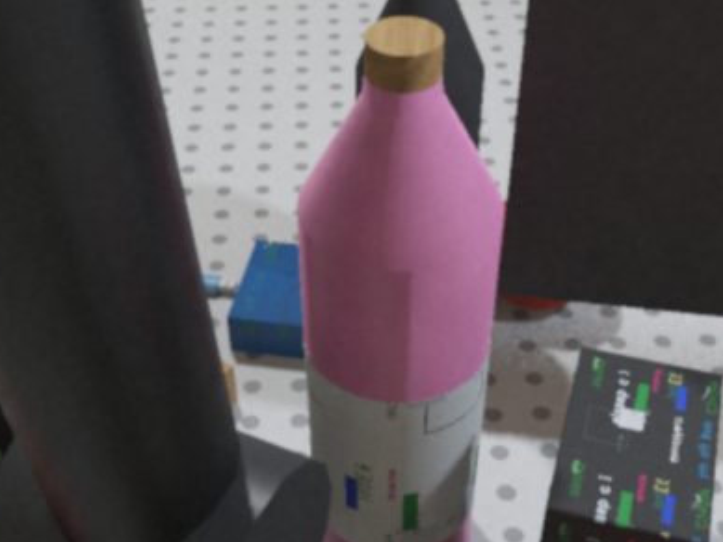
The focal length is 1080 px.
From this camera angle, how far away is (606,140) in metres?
0.51

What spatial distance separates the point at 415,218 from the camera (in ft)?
1.39

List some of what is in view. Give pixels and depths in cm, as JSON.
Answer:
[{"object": "bottle", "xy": [398, 316], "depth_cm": 44.5}]

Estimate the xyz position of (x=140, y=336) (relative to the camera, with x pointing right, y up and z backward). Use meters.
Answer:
(-0.068, -0.020, -0.332)

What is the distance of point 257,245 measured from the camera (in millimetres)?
758

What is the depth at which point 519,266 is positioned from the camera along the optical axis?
56.7 centimetres

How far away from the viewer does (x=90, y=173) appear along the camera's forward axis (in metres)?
0.28

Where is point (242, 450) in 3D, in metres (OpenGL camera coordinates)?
(-0.048, -0.073, -0.440)

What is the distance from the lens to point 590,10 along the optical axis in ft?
1.54

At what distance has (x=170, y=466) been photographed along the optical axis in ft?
1.24

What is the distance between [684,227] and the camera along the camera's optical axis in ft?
1.75
